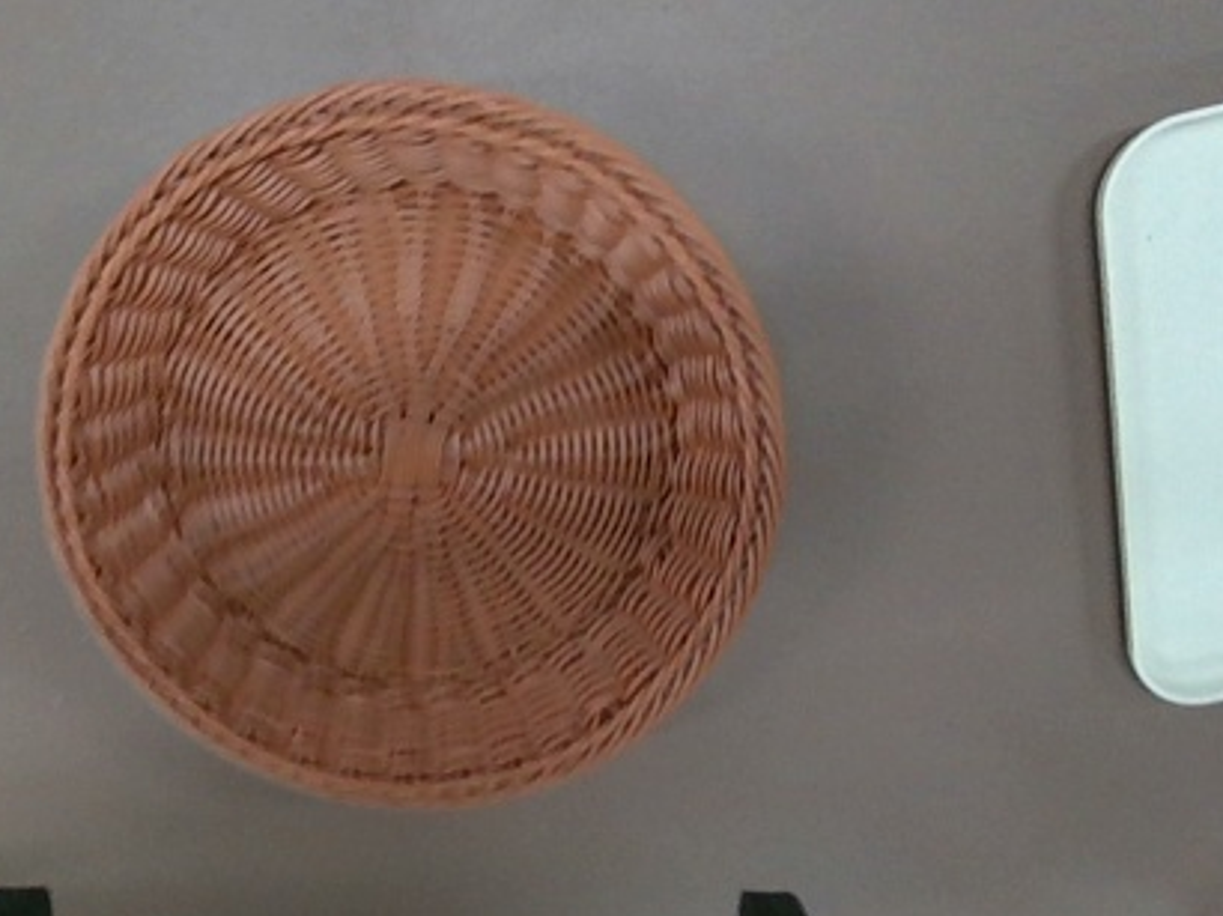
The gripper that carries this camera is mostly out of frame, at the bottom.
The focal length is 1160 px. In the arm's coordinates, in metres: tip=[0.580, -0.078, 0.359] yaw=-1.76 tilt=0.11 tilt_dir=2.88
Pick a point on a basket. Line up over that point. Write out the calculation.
Basket: at (416, 440)
Spot straight below the gripper: (463, 437)
Gap right in the picture: about -0.021 m
Gap up in the picture: about -0.001 m
Picture right, in the arm's axes = (cos(yaw), sin(yaw)) = (cos(-1.76), sin(-1.76)) = (-0.188, -0.982)
Picture up, in the arm's axes = (-sin(yaw), cos(yaw)) = (0.982, -0.188)
Move = gap right * picture right + gap up * picture up = -0.021 * (-0.188, -0.982) + (-0.001) * (0.982, -0.188) = (0.003, 0.021) m
Target = tip + move = (0.580, -0.078) + (0.003, 0.021) = (0.583, -0.057) m
Length of the move = sqrt(0.003^2 + 0.021^2) = 0.021 m
Lined up already (within 0.02 m)? 0.021 >= 0.02, so no
